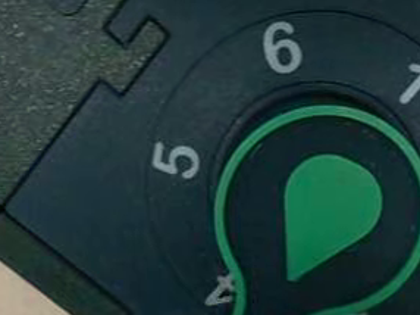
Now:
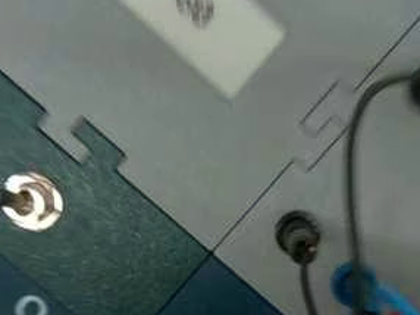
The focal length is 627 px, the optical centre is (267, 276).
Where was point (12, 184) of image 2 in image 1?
out of view
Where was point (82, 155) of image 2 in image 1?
out of view
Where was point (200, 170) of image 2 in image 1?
out of view
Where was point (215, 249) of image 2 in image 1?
out of view
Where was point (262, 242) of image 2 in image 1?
out of view
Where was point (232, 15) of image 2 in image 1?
out of view
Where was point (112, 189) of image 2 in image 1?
out of view
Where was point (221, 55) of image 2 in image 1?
out of view
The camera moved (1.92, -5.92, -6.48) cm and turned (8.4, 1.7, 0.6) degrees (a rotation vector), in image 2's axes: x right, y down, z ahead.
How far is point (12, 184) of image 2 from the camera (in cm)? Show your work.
Same point in image 1: out of view, so can't triangulate
Depth by eye ≈ 18.2 cm
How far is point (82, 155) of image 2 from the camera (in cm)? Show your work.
Same point in image 1: out of view, so can't triangulate
Depth by eye ≈ 18.0 cm
